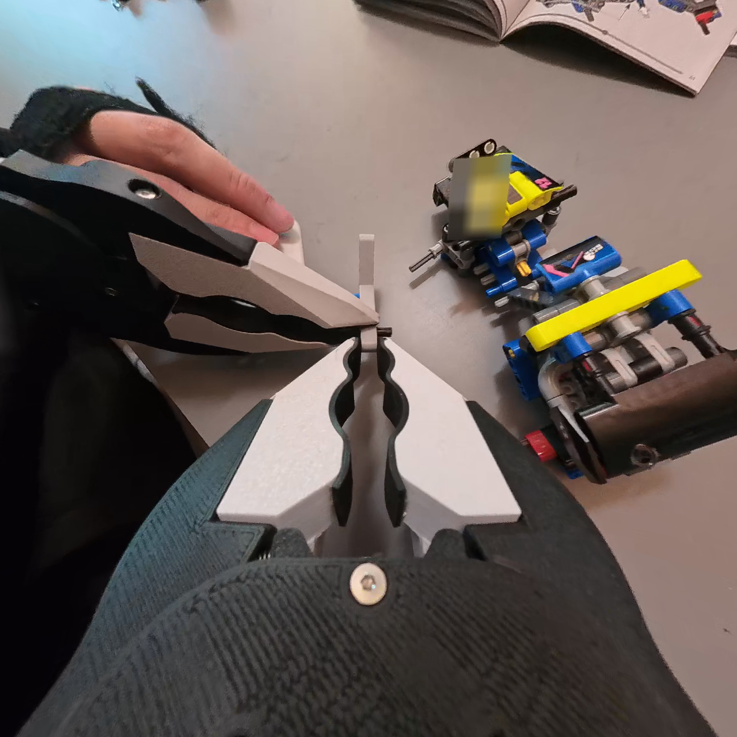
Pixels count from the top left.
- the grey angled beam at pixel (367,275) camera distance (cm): 16
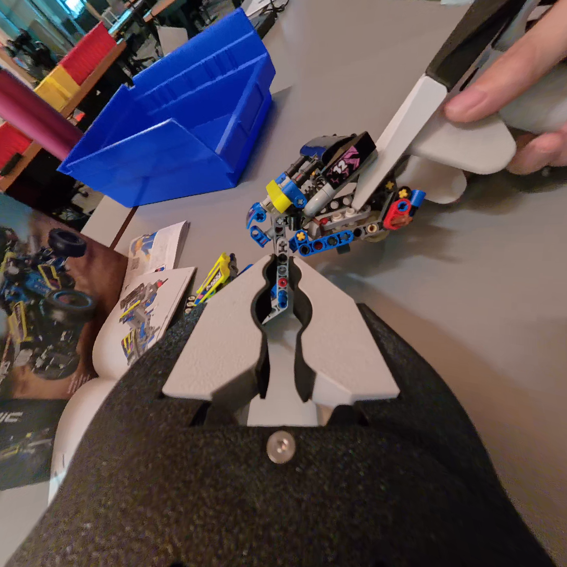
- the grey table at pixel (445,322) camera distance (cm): 15
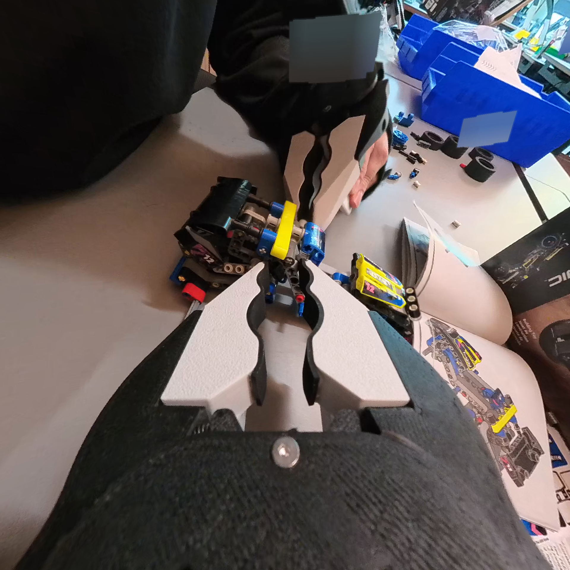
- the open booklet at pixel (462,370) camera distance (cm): 18
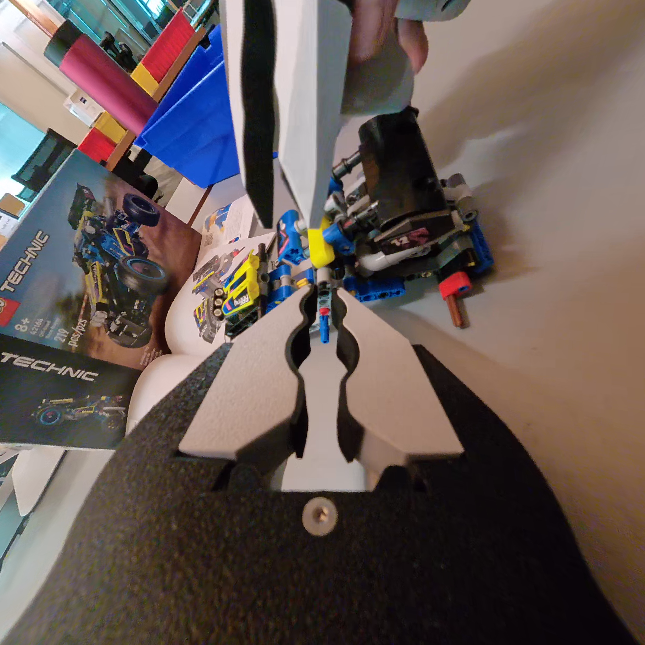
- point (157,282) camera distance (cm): 30
